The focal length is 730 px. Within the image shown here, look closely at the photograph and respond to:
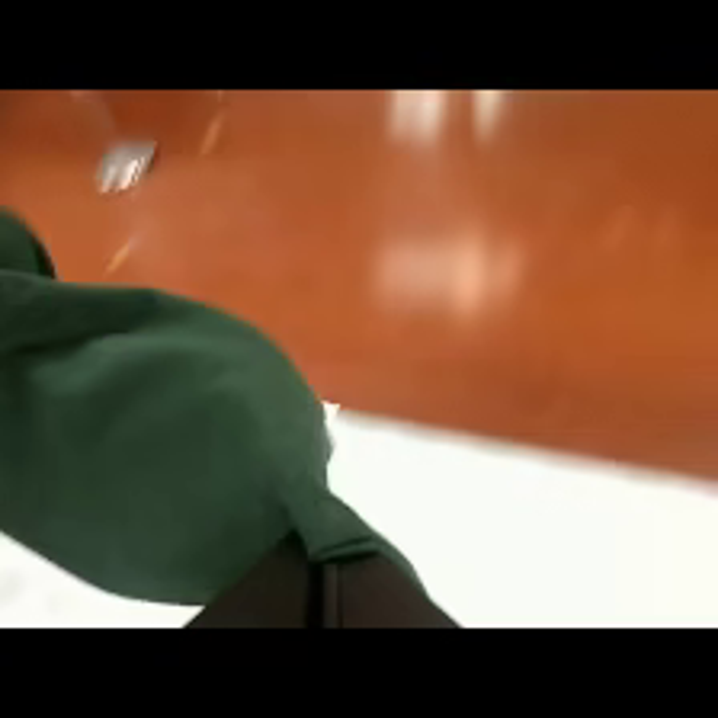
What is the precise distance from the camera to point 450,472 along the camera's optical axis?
2.550ft

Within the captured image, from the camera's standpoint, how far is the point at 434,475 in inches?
30.70

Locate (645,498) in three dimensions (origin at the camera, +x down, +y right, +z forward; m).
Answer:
(0.096, 0.323, 0.712)

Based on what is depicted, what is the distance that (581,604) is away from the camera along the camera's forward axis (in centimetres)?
66.7

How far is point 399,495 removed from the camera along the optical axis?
0.775m

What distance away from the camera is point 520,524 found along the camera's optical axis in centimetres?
72.5

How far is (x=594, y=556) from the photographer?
2.261 feet

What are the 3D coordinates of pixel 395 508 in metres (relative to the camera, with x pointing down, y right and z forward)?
(0.114, 0.088, 0.767)

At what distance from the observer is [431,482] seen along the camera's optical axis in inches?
30.54

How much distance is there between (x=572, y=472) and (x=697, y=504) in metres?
0.114

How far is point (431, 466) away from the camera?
788mm

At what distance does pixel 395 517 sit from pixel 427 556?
0.178 feet

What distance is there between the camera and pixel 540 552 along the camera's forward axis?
27.68 inches

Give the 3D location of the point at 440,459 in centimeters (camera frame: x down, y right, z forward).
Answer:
(6.6, 13.9, 78.9)
